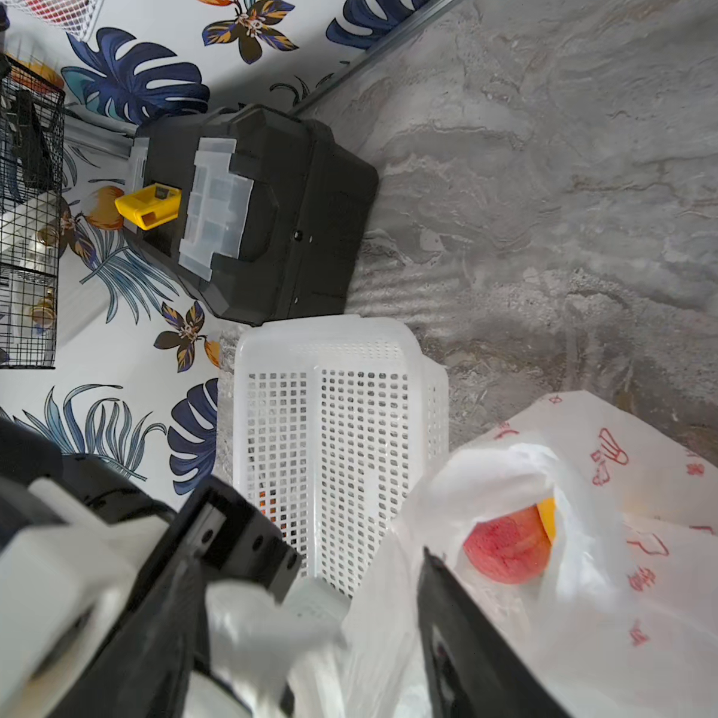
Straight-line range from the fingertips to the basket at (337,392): 0.408 m.
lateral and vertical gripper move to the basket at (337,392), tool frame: 0.030 m to the right, then 0.179 m down.
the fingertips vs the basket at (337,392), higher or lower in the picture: Lower.
